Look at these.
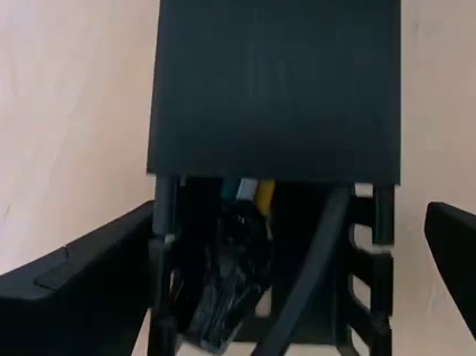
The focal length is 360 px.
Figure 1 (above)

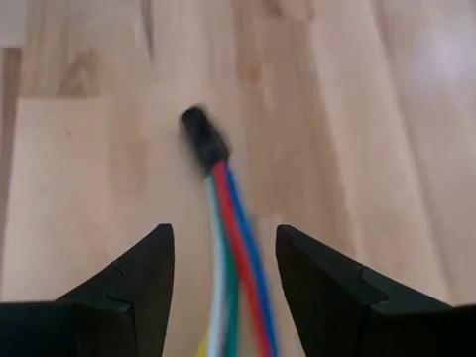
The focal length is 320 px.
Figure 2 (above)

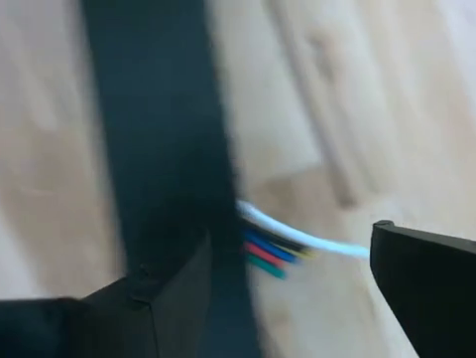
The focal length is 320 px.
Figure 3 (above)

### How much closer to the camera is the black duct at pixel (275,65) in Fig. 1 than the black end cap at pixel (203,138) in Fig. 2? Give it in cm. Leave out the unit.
9.4

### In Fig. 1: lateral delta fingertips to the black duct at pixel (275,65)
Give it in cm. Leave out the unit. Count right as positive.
-0.8

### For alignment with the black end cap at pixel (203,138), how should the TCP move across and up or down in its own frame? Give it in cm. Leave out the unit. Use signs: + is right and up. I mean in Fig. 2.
-0.9, 1.9

